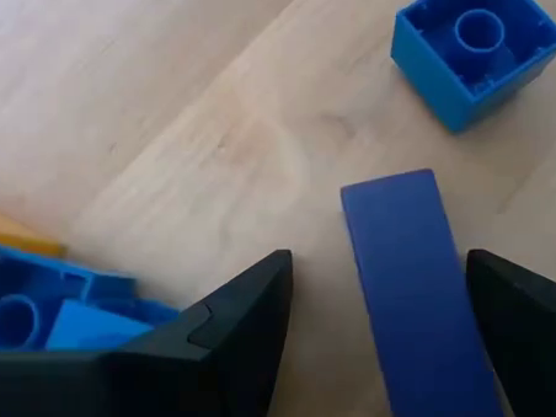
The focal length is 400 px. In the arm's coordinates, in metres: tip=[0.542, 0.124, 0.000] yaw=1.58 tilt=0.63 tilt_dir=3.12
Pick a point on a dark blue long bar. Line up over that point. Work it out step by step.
Dark blue long bar: at (416, 298)
Where the gripper would land: (376, 272)
Offset right in the image ≈ 0.008 m
Offset up in the image ≈ -0.008 m
Image right, in the arm's axes = (cos(yaw), sin(yaw)) = (cos(1.58), sin(1.58)) = (-0.009, 1.000)
Image up, in the arm's axes = (-sin(yaw), cos(yaw)) = (-1.000, -0.009)
Move = offset right × image right + offset up × image up = 0.008 × (-0.009, 1.000) + (-0.008) × (-1.000, -0.009) = (0.008, 0.008) m
New position = tip + move = (0.542, 0.124) + (0.008, 0.008) = (0.550, 0.132) m
Length of the move = √(0.008² + 0.008²) = 0.011 m
Lined up to begin with (within 0.02 m)? 0.011 < 0.02, so yes
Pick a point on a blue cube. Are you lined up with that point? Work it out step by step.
Blue cube: at (477, 46)
Where the gripper would land: (376, 272)
Offset right in the image ≈ 0.029 m
Offset up in the image ≈ 0.059 m
Image right, in the arm's axes = (cos(yaw), sin(yaw)) = (cos(1.58), sin(1.58)) = (-0.009, 1.000)
Image up, in the arm's axes = (-sin(yaw), cos(yaw)) = (-1.000, -0.009)
Move = offset right × image right + offset up × image up = 0.029 × (-0.009, 1.000) + 0.059 × (-1.000, -0.009) = (-0.059, 0.028) m
New position = tip + move = (0.542, 0.124) + (-0.059, 0.028) = (0.483, 0.152) m
Length of the move = √((-0.059)² + 0.028²) = 0.065 m
Lined up (within 0.02 m)? 0.065 ≥ 0.02, so no
